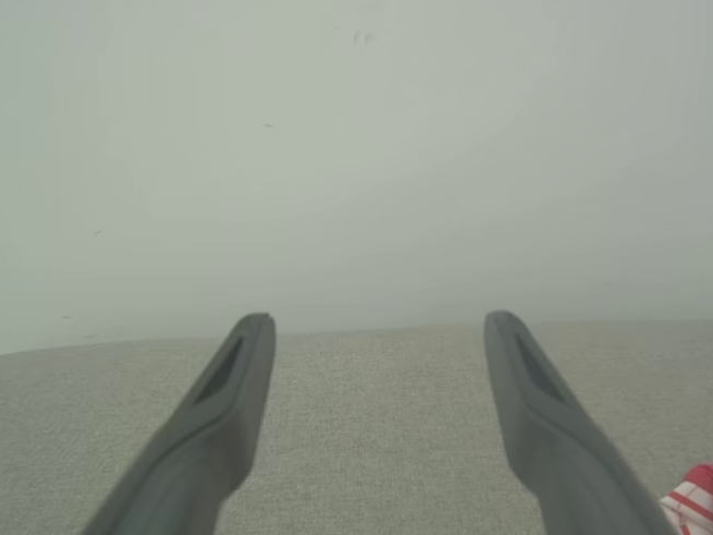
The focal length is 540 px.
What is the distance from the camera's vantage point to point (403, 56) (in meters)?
0.583

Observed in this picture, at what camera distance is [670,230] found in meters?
0.661

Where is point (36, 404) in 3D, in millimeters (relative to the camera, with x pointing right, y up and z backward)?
(-234, -101, -402)

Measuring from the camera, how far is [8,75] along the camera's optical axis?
591 mm

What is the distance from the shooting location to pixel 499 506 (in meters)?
0.280

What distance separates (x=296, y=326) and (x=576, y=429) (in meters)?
0.642

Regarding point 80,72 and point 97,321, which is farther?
point 97,321

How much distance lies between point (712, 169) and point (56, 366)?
0.746m

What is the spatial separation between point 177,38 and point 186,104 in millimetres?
65

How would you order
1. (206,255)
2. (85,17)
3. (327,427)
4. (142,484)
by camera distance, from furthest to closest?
(206,255), (85,17), (327,427), (142,484)

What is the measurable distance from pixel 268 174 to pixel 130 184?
15.9 cm

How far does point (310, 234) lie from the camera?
657 millimetres

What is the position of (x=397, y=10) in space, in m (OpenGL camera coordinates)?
(0.044, 0.270, -0.566)

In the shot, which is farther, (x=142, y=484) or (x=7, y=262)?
(x=7, y=262)

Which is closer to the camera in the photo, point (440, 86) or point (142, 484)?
point (142, 484)

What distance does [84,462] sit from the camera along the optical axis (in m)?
0.333

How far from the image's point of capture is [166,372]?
440 mm

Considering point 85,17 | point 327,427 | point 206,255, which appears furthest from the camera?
point 206,255

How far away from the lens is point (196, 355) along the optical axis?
469 mm

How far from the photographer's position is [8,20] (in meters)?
0.570

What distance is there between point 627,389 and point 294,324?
430 mm

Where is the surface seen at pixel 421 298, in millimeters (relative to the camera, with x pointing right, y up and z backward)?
(85, -38, -689)

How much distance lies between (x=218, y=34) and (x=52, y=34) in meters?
0.169
